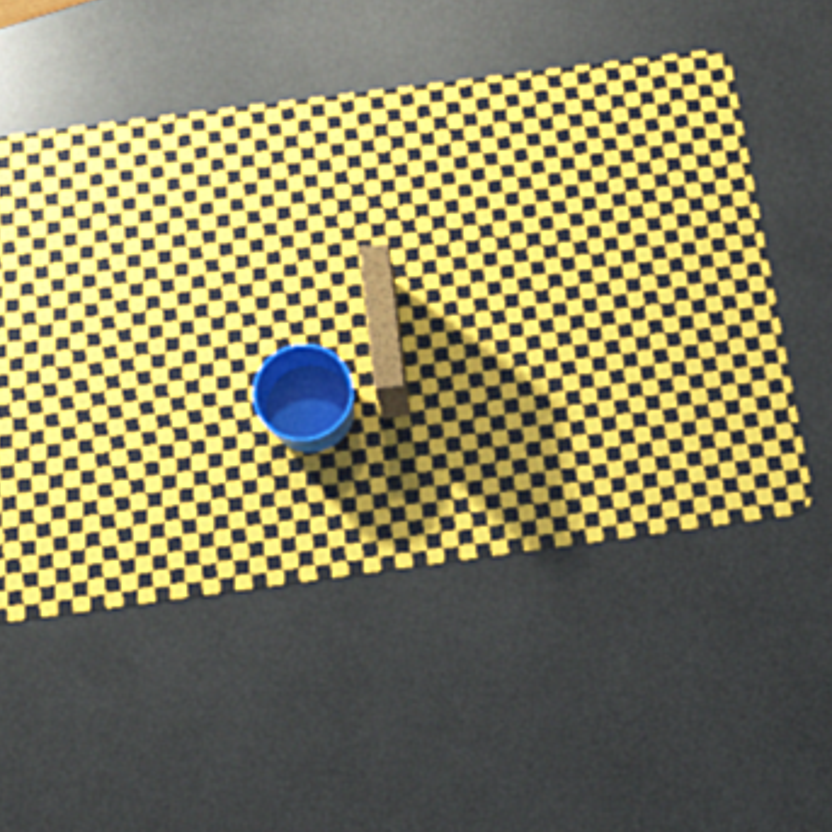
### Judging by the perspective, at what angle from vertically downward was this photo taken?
15°

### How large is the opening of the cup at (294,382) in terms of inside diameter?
54 mm

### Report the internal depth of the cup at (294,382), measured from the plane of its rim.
31 mm

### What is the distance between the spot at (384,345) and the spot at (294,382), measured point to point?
80 mm

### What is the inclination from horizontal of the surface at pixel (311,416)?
0°

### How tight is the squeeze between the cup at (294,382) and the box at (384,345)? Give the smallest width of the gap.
13 mm

